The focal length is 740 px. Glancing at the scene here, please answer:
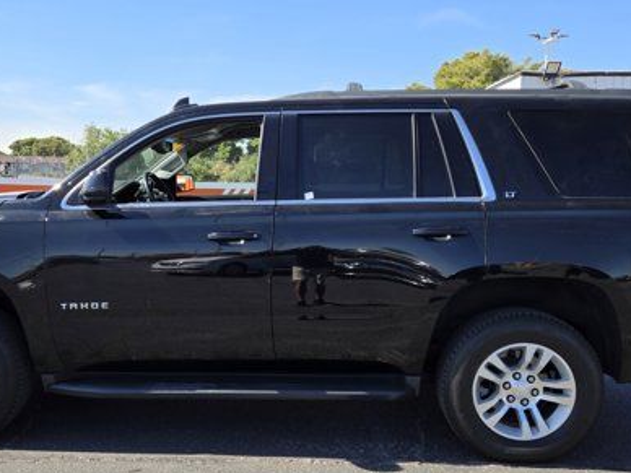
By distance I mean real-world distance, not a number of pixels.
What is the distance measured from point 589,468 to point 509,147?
182 cm

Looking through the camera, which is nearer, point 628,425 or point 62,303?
point 62,303

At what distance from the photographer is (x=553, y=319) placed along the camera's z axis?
414cm

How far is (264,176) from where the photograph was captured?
419 centimetres

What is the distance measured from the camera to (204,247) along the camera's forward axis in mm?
4029

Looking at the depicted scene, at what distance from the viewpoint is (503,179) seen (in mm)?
4150

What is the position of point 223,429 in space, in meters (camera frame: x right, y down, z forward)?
(-0.57, 1.21, 4.54)

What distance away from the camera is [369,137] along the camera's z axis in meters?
4.25

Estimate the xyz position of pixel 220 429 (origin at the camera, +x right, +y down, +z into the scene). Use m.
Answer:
(-0.59, 1.21, 4.54)

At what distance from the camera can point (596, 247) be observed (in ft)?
13.3

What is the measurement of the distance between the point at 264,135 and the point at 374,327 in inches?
49.7

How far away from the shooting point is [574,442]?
4.08 metres

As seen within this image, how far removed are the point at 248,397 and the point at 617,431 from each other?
2.37 m

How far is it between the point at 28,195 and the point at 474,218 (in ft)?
8.40

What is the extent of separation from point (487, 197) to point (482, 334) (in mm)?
745

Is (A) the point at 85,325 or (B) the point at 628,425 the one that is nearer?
(A) the point at 85,325

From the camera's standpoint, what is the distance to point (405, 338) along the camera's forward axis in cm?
408

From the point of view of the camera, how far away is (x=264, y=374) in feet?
13.8

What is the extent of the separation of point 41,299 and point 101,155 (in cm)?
89

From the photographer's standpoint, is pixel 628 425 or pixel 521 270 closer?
pixel 521 270

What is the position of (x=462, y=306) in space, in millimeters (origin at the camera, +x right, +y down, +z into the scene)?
(822, 394, 4186)
